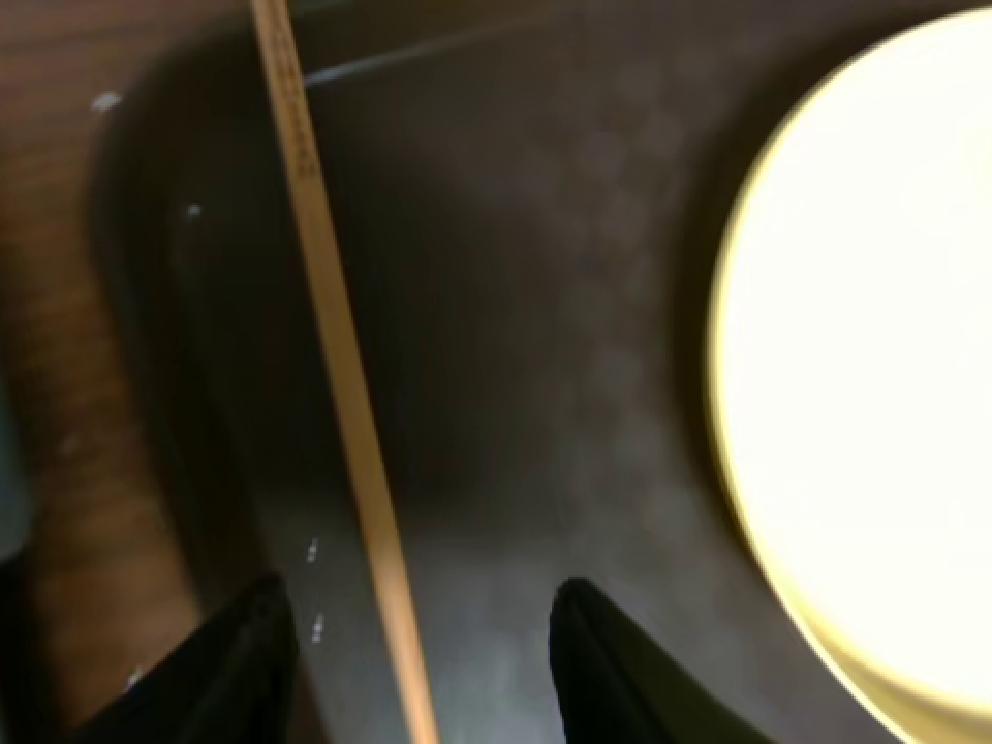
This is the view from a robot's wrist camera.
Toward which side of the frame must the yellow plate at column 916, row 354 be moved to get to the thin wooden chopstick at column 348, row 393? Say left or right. Left
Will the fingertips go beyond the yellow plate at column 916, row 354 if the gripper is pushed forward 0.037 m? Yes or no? No
